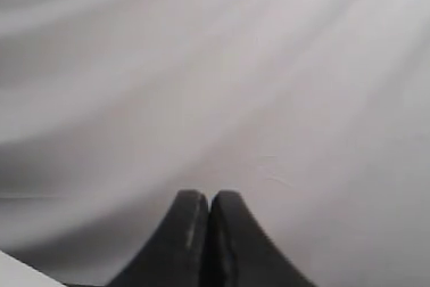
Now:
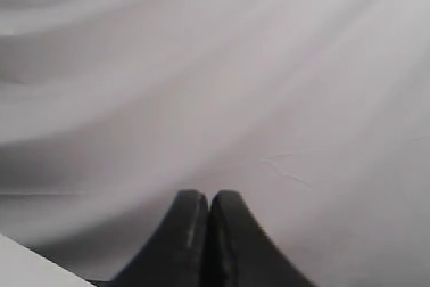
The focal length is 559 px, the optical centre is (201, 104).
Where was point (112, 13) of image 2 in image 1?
[90, 13]
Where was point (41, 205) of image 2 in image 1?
[20, 209]
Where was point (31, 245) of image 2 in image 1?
[11, 251]
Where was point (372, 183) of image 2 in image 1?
[354, 184]
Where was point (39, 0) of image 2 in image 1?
[15, 0]
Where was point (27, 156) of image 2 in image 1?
[6, 159]
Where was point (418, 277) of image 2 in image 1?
[400, 277]
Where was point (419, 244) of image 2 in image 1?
[401, 244]
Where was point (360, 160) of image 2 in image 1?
[341, 160]
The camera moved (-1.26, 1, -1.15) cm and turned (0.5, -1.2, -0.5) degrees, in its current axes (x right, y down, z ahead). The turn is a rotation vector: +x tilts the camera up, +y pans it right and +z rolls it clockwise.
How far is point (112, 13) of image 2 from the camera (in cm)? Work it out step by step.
Match in image 1: (90, 13)
Lens distortion: small
Without the rotation = (90, 13) rotated by (-0.5, 1.2, 0.5) degrees = (103, 17)
Disparity in x = 103 - 112 = -9 px, too small to triangulate
Depth ≈ 94.9 cm
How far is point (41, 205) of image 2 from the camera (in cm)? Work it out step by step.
Match in image 1: (20, 209)
Lens distortion: small
Without the rotation = (20, 209) rotated by (-0.5, 1.2, 0.5) degrees = (32, 212)
Disparity in x = 32 - 41 = -9 px, too small to triangulate
Depth ≈ 104.9 cm
